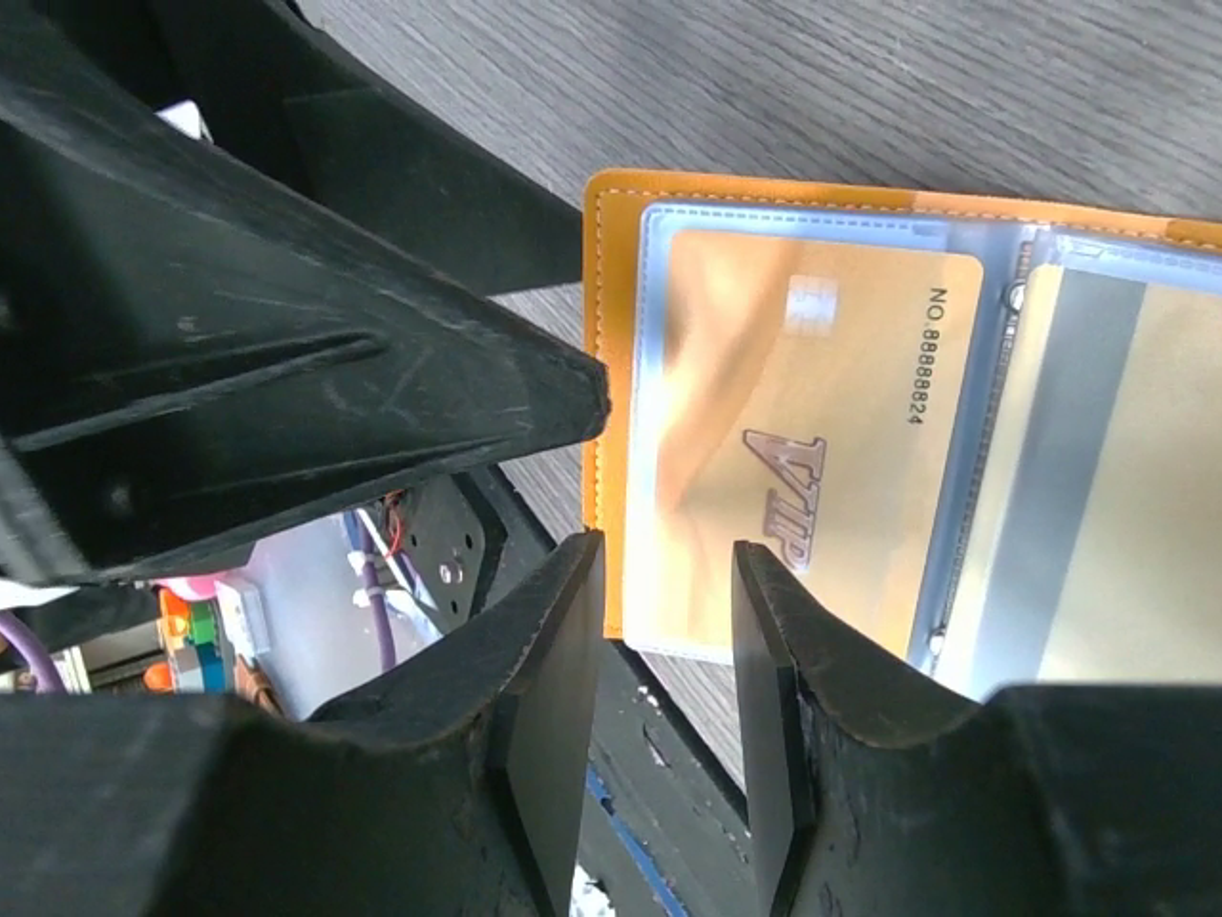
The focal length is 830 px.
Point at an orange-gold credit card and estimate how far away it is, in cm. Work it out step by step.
Position in the image: (799, 377)
Endpoints: (632, 436), (944, 466)
Size in pixels = √((944 - 632)² + (466 - 436)²) = 313 px
Physical size ≈ 5.8 cm
Depth = focal length · physical size / size in pixels = 830 · 5.8 / 313 = 15.4 cm
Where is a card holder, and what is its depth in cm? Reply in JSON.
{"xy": [1129, 486], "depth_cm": 12.9}
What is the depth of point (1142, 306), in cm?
12.2
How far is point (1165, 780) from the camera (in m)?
0.031
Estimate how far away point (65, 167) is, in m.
0.103
